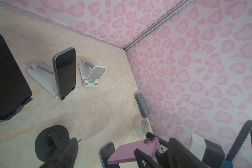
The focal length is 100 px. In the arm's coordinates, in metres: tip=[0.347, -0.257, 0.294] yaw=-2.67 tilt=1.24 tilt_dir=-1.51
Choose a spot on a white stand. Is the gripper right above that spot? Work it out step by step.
White stand: pixel (44, 75)
Going straight down, the gripper lands at: (40, 150)
Error right in the image ≈ -0.064 m, ignoring height (the point only appears right of the landing spot because of the viewpoint)
Error up in the image ≈ 0.187 m
Image right, in the arm's axes = (cos(yaw), sin(yaw)) = (cos(-2.67), sin(-2.67)) = (-0.891, -0.454)
Image up, in the arm's axes = (-sin(yaw), cos(yaw)) = (0.454, -0.891)
Move = error right · image right + error up · image up = -0.064 · (-0.891, -0.454) + 0.187 · (0.454, -0.891) = (0.142, -0.138) m
Target = tip + move = (0.347, -0.257) + (0.142, -0.138) = (0.489, -0.395) m
Distance to move = √(0.142² + (-0.138)²) = 0.198 m
Lined up (within 0.02 m)? 0.198 ≥ 0.02, so no
